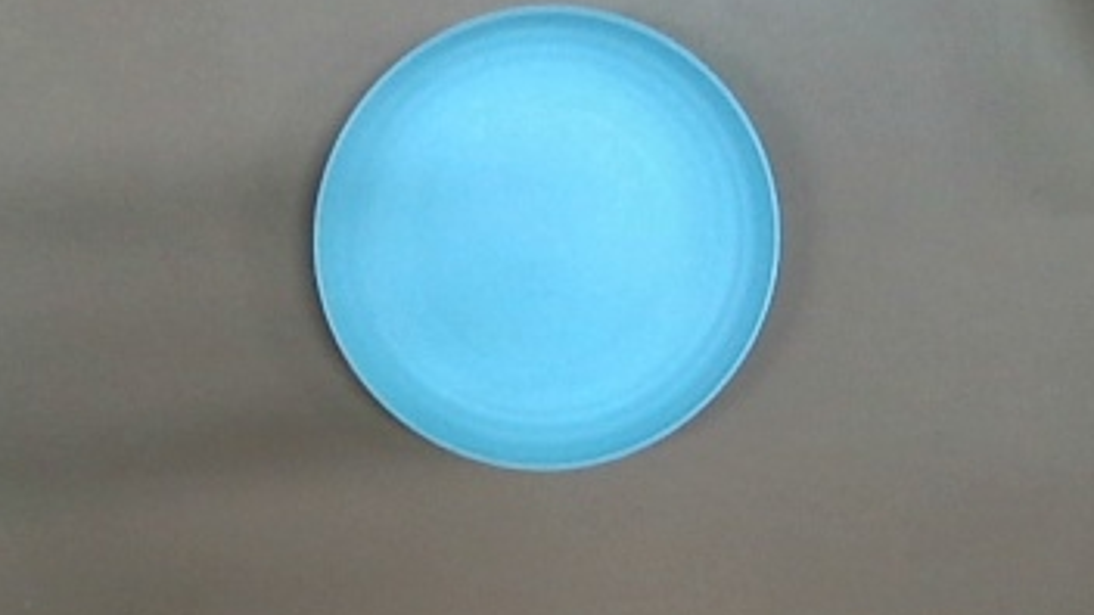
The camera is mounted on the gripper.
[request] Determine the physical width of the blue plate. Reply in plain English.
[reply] 0.202 meters, roughly.
